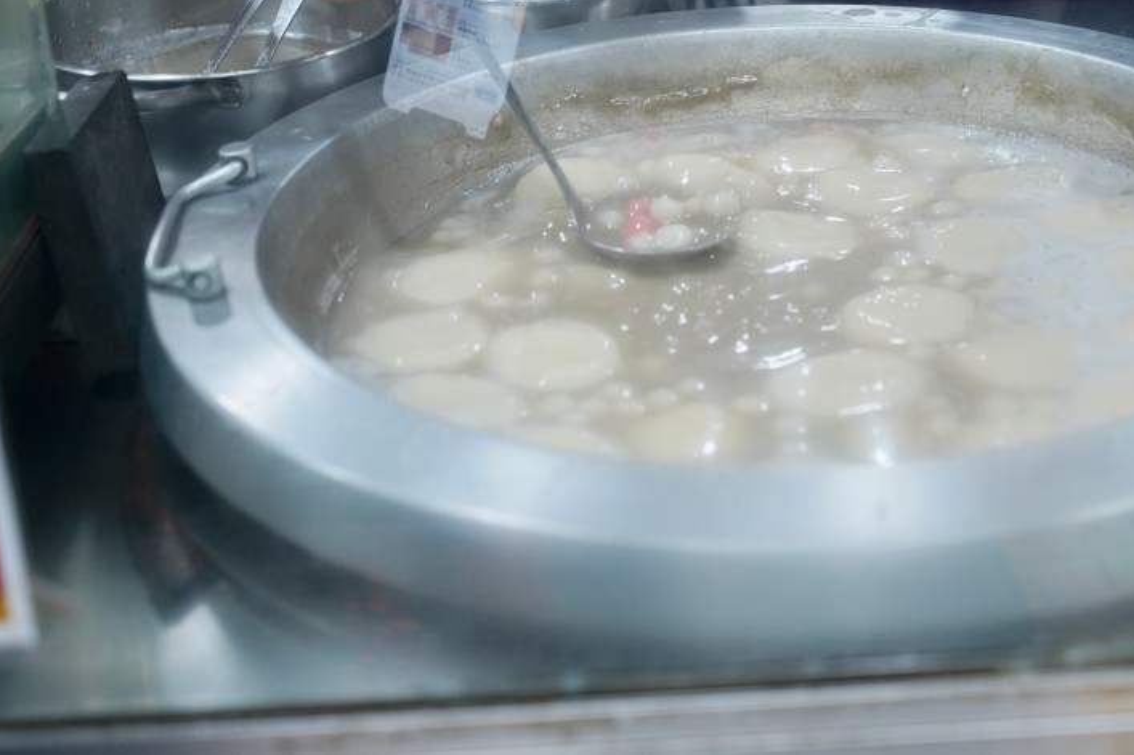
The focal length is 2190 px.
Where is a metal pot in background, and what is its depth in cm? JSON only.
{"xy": [180, 45], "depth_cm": 137.9}
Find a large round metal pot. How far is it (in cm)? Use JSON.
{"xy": [809, 516], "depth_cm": 86.1}
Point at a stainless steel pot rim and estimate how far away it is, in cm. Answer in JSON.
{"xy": [831, 516], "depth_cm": 86.0}
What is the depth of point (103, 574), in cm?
90.8
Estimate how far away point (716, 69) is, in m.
1.29
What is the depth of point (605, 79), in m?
1.27
